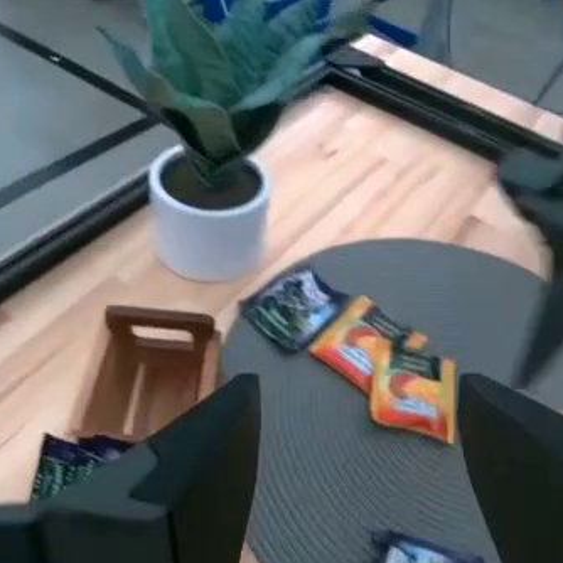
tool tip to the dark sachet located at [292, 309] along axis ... 31.7 centimetres
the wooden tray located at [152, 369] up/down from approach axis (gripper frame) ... 11.6 centimetres down
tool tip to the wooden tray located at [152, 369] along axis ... 24.6 centimetres
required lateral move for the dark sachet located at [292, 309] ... left
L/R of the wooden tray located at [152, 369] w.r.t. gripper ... left
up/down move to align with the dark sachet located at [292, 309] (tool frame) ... 9.7 centimetres down
